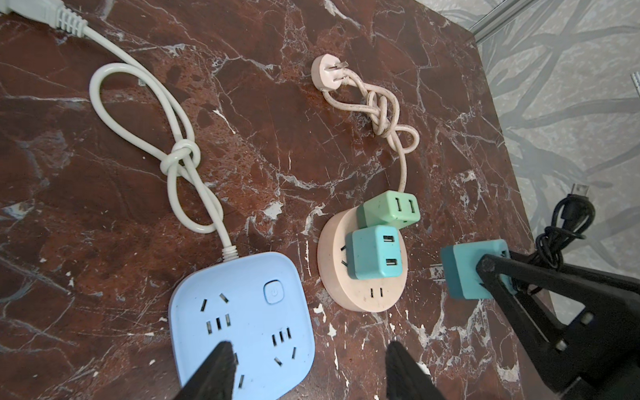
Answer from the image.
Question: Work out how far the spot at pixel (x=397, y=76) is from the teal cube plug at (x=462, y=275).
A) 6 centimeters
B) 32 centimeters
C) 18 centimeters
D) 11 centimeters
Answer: B

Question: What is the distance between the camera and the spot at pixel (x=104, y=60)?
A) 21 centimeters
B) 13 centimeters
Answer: A

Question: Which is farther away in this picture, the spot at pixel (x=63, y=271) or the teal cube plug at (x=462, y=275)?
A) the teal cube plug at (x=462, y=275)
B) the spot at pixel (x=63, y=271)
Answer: A

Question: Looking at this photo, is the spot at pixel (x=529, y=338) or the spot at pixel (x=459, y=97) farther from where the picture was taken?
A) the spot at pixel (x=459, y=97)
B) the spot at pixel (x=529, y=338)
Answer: A

